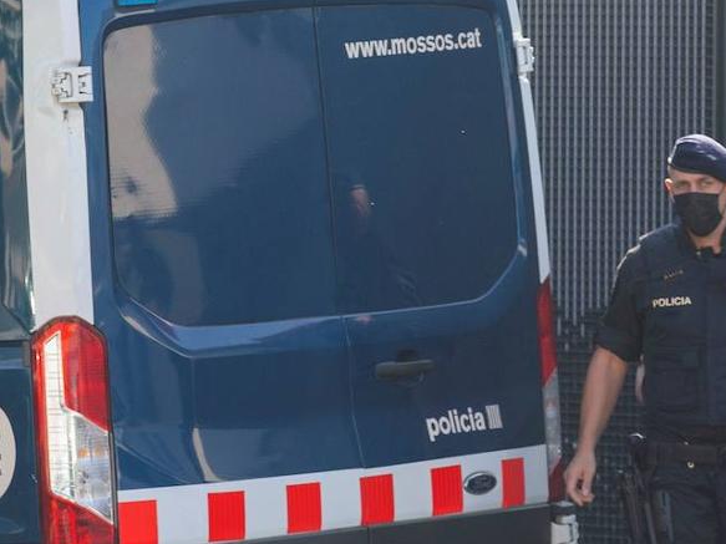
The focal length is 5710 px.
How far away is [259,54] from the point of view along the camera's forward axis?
550 inches

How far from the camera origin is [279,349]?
13.9 meters

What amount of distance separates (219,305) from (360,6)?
42.1 inches

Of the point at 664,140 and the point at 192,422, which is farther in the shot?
the point at 664,140

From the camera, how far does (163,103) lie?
13.6 metres

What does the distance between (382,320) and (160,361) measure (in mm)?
1020

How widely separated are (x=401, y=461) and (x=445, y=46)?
1.18 m

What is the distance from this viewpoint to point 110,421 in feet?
43.7

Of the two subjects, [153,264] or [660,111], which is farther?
[660,111]

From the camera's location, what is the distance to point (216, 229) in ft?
45.1

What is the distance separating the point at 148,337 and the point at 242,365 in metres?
0.38

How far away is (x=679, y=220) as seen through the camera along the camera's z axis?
15444 mm

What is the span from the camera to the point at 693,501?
596 inches

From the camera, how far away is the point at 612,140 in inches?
817

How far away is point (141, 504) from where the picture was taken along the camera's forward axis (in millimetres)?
13372

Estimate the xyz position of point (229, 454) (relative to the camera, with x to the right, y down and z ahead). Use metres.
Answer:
(-0.32, 0.44, 13.70)

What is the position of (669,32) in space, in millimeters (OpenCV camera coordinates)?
(1098, -857, 20449)

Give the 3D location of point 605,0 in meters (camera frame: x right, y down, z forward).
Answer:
(0.88, -0.98, 20.66)

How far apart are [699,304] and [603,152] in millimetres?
5610

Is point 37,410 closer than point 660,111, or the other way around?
point 37,410

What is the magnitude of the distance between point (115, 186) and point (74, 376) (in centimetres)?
47
